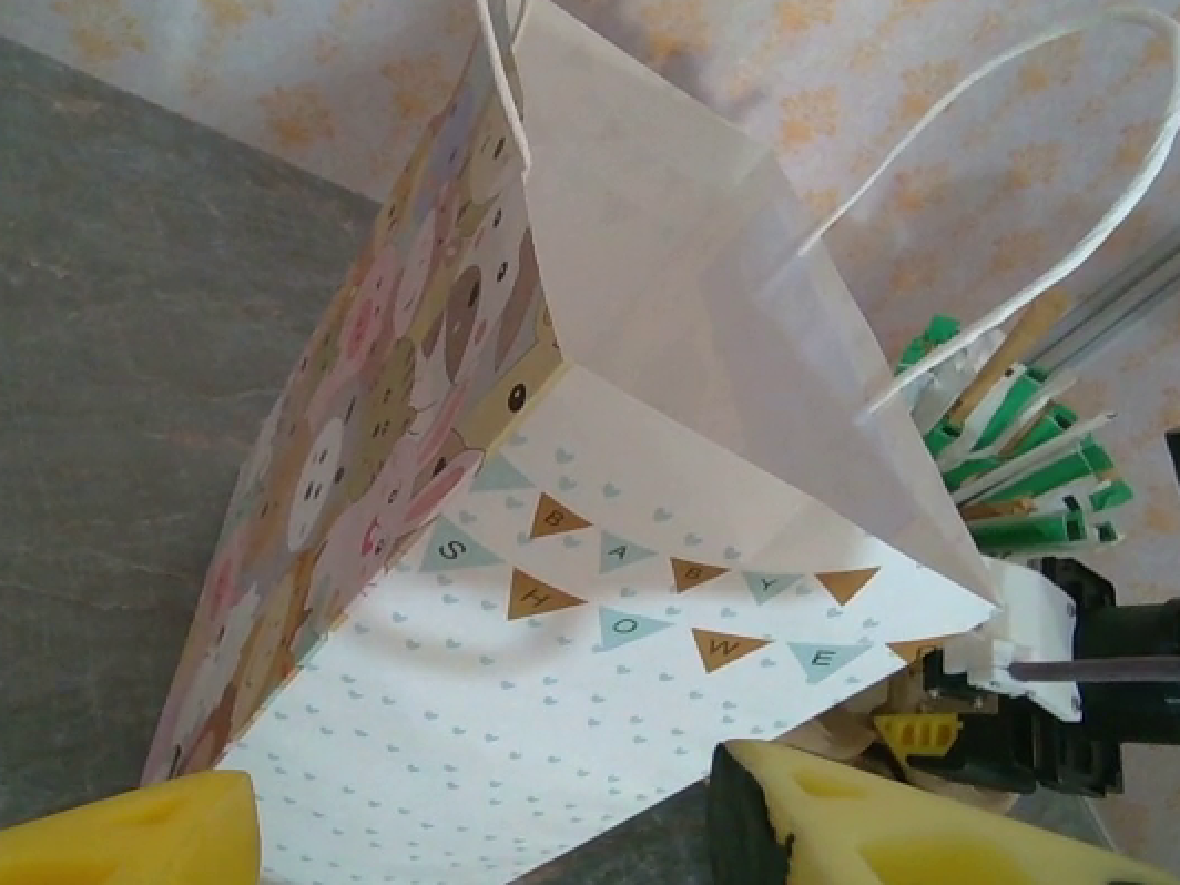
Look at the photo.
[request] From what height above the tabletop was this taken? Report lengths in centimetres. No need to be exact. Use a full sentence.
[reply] The lens's height over the tabletop is 34 centimetres.
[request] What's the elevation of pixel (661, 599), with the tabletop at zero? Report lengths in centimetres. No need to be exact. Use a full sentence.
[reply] Pixel (661, 599) is 23 centimetres above the tabletop.
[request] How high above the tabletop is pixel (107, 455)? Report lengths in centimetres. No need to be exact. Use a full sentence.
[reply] Relative to the tabletop, the height of pixel (107, 455) is 0 centimetres.
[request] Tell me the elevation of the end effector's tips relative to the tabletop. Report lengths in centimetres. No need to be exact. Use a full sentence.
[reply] The tool tip's height over the tabletop is 26 centimetres.
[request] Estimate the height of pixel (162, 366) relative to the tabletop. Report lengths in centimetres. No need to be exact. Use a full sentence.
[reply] Pixel (162, 366) is 0 centimetres above the tabletop.
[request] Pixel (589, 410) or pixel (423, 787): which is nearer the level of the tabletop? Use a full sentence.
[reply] Of pixel (589, 410) and pixel (423, 787), pixel (423, 787) is lower.
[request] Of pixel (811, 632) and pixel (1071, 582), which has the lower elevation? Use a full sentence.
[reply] Of pixel (811, 632) and pixel (1071, 582), pixel (1071, 582) is lower.
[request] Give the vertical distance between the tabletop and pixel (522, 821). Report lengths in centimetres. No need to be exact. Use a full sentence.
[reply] Pixel (522, 821) is 13 centimetres above the tabletop.
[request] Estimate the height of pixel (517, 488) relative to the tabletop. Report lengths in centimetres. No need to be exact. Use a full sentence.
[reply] Measured up from the tabletop, pixel (517, 488) is at 24 centimetres.
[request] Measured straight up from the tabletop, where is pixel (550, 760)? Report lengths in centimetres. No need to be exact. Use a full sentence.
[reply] Relative to the tabletop, the height of pixel (550, 760) is 16 centimetres.
